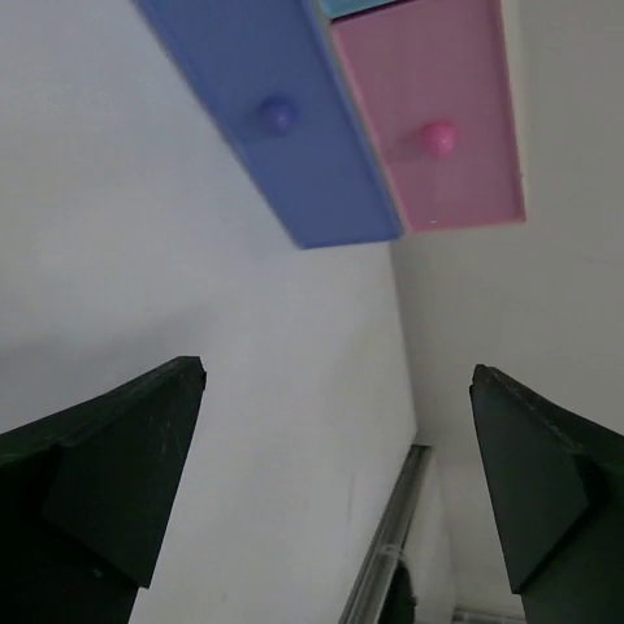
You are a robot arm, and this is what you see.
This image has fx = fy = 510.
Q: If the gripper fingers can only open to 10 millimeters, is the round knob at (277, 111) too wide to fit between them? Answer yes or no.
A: yes
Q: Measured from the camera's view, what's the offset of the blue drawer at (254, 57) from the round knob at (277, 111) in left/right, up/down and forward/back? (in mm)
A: left 8 millimeters, up 16 millimeters, back 24 millimeters
